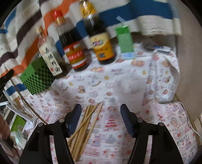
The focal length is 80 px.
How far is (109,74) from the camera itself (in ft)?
0.810

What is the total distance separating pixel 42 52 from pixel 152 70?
422 millimetres

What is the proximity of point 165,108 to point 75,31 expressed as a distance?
0.426 metres

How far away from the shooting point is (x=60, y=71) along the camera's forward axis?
0.279 m

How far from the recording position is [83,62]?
264 mm

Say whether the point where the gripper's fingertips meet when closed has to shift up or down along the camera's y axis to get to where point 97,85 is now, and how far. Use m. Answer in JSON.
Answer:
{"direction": "up", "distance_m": 0.036}

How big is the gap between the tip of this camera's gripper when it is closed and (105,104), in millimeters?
187

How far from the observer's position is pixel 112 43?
29.3 cm

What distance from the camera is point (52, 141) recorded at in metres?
0.213

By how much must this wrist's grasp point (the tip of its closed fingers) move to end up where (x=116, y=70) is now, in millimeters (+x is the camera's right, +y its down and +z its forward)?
(46, -83, 108)

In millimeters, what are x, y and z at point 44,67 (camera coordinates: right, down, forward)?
(-244, -78, 266)

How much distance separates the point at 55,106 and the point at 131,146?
16.23 inches

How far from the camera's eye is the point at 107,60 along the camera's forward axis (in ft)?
0.782

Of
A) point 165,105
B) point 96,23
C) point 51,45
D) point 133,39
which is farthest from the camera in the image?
point 133,39

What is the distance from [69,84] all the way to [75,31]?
0.205 m

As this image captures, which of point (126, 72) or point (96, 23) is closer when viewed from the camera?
point (96, 23)

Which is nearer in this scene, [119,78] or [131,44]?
[131,44]

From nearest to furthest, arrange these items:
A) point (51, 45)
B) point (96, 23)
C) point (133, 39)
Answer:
point (96, 23) < point (51, 45) < point (133, 39)

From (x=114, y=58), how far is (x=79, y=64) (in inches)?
4.79

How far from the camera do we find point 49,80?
0.948 ft

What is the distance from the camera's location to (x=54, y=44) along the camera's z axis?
238 mm

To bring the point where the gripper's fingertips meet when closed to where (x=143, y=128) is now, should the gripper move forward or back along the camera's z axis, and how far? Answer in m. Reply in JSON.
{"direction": "back", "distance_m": 0.069}

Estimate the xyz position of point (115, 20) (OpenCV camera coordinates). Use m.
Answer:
(0.050, -0.224, 0.194)

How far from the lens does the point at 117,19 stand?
19.1cm

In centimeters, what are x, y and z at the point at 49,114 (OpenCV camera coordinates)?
(-30.4, 17.3, 35.9)

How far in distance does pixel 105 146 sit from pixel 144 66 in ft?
0.909

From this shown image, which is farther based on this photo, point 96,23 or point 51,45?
point 51,45
